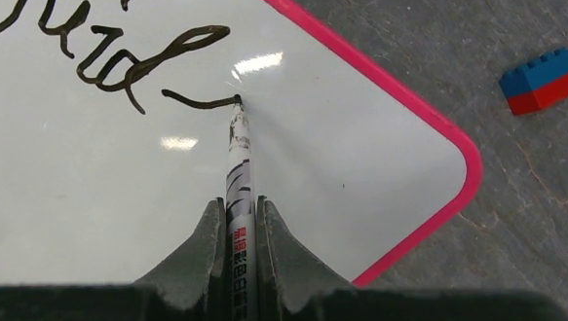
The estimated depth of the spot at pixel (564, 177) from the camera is 18 in.
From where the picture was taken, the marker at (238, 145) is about 6 in away.
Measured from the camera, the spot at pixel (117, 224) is 9 in away.
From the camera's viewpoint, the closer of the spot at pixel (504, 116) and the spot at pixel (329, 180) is the spot at pixel (329, 180).
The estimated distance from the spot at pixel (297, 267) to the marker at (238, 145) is 3 in.
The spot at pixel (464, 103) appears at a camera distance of 17 in.
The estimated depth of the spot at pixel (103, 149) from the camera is 8 in.
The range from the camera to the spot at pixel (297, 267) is 3 in.
